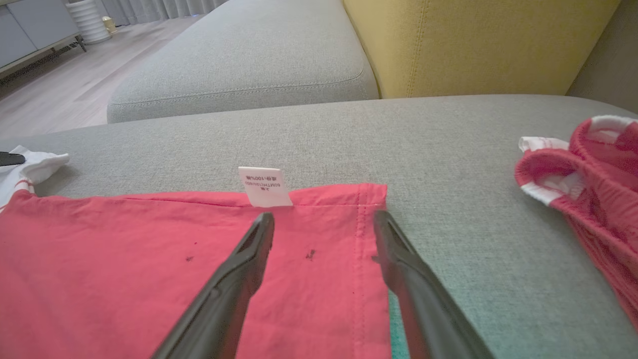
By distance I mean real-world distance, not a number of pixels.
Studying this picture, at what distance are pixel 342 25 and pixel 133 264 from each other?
73.0 centimetres

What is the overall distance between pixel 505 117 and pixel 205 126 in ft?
1.052

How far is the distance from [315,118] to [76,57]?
124.85 inches

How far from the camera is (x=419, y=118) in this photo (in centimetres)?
26.1

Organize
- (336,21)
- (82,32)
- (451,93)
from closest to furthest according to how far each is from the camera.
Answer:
(451,93) < (336,21) < (82,32)

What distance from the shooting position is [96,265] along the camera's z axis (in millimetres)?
145

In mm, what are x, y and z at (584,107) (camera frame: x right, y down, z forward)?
(314, -86, 283)

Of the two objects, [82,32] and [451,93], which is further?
[82,32]

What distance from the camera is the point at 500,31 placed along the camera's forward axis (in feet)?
1.145

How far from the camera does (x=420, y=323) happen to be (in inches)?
2.40

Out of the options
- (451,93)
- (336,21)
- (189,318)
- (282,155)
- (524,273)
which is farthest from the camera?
(336,21)

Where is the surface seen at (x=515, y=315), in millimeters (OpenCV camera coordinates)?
(97, 67, 113)

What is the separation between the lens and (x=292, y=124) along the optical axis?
0.269 metres

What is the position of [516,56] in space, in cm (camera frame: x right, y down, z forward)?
(29.2, -18.3, 36.8)

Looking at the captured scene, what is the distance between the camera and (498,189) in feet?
0.567

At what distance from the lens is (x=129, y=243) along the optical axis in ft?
0.509

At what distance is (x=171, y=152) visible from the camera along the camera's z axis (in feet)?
0.790

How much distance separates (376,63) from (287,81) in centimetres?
20.3

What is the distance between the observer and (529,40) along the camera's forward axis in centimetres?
35.5

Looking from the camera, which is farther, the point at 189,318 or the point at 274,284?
the point at 274,284

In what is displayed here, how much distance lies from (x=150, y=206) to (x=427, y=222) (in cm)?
19.1

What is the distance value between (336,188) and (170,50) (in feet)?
2.138

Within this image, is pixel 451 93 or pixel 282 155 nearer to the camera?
pixel 282 155
